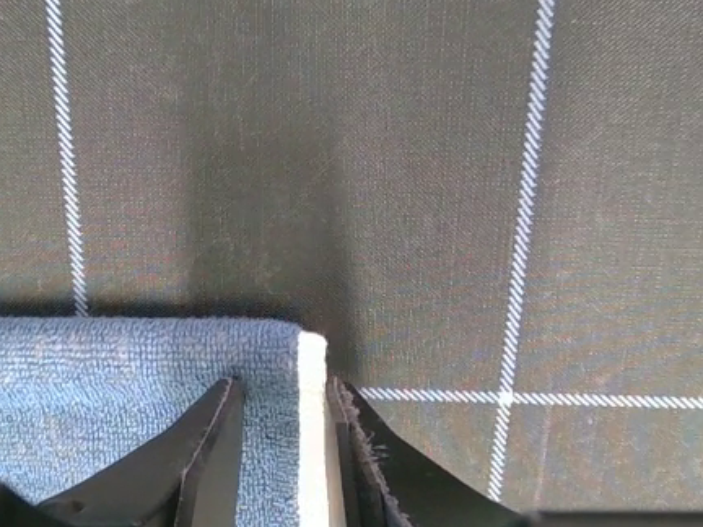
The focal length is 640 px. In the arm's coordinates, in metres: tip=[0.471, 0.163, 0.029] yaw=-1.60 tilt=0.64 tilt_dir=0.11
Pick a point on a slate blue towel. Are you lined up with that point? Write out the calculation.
Slate blue towel: at (31, 404)
Going straight down, the gripper lands at: (280, 396)
Gap right in the image: about -0.063 m
Gap up in the image: about -0.006 m
Image right, in the arm's axes = (cos(yaw), sin(yaw)) = (cos(-1.60), sin(-1.60)) = (-0.029, -1.000)
Image up, in the arm's axes = (-sin(yaw), cos(yaw)) = (1.000, -0.029)
Move = gap right * image right + gap up * image up = -0.063 * (-0.029, -1.000) + (-0.006) * (1.000, -0.029) = (-0.004, 0.063) m
Goal = tip + move = (0.471, 0.163) + (-0.004, 0.063) = (0.467, 0.226) m
Distance to move = sqrt((-0.004)^2 + 0.063^2) = 0.063 m
Lined up (within 0.02 m)? 0.063 >= 0.02, so no
